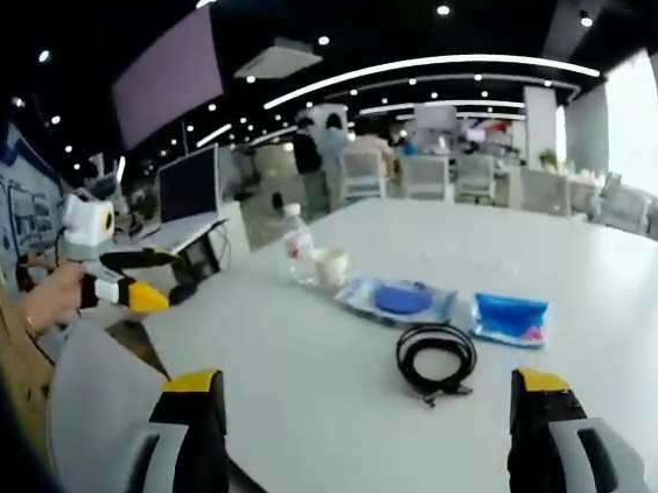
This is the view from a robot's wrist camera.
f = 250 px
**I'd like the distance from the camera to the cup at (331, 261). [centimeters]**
I'd estimate 45.6 centimeters.

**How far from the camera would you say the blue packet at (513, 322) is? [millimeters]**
I'd say 339 millimeters.

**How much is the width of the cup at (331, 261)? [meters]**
About 0.058 meters across.

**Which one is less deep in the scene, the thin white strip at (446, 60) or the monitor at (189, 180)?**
The monitor sits closer.

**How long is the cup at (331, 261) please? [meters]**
Best guess, 0.084 meters.

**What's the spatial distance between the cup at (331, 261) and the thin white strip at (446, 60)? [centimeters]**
Around 415.2 centimeters, point to point.

